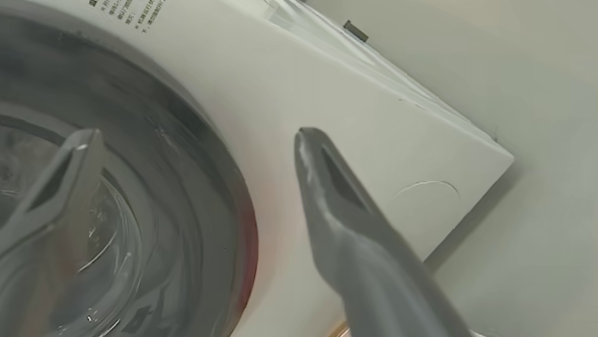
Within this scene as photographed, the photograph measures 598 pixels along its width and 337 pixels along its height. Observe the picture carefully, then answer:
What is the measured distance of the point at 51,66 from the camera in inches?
12.28

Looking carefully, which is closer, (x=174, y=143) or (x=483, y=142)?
(x=174, y=143)

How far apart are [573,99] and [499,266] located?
0.647 feet

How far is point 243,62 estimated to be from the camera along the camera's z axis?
0.391m

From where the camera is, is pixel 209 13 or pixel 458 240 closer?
pixel 209 13

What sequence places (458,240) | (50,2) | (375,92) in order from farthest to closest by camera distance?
(458,240) → (375,92) → (50,2)

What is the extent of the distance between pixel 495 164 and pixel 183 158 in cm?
35.5

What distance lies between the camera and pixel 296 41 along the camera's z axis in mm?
401

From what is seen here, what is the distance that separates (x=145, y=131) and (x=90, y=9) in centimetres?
9.8

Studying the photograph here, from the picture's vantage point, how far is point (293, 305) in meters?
0.571

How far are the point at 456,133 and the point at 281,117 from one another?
0.194 m

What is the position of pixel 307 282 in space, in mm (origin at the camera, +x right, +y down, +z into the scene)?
(7, 125, 559)

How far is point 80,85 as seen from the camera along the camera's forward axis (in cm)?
32.7

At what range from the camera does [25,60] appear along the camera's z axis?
0.304 meters

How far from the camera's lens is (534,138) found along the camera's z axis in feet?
1.948

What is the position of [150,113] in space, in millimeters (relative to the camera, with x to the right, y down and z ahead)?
(-110, -41, 350)

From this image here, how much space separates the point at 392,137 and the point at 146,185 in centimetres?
24.1

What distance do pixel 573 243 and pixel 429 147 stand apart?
0.162m

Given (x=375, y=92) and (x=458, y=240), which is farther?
(x=458, y=240)

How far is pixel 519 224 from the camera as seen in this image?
574mm

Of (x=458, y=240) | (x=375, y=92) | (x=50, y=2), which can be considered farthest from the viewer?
(x=458, y=240)

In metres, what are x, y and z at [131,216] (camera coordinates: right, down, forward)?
(-0.154, 0.044, 0.438)

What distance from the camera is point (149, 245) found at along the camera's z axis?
1.483 ft
